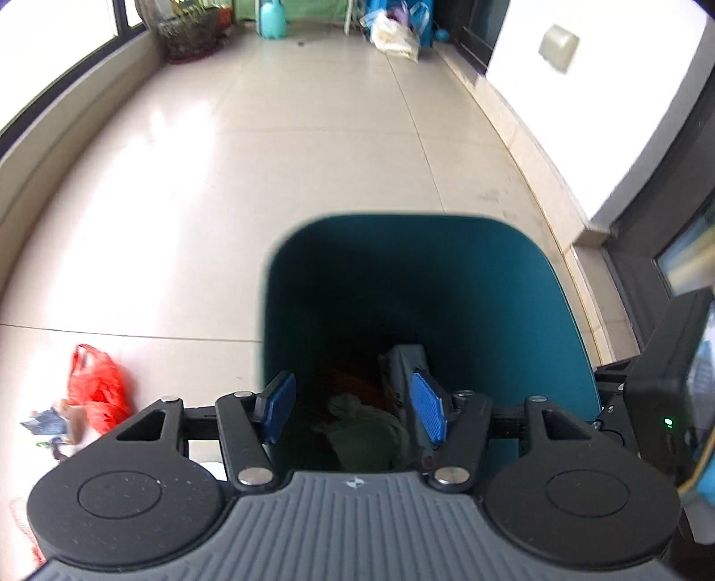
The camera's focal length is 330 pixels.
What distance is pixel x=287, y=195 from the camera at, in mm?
Approximately 630 mm.
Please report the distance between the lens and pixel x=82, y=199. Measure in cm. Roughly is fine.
Approximately 60 cm.
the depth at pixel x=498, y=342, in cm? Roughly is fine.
Approximately 30 cm.
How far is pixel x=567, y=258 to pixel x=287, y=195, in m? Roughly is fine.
Approximately 0.60 m.
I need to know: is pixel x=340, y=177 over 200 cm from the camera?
No.
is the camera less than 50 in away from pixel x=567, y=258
Yes.
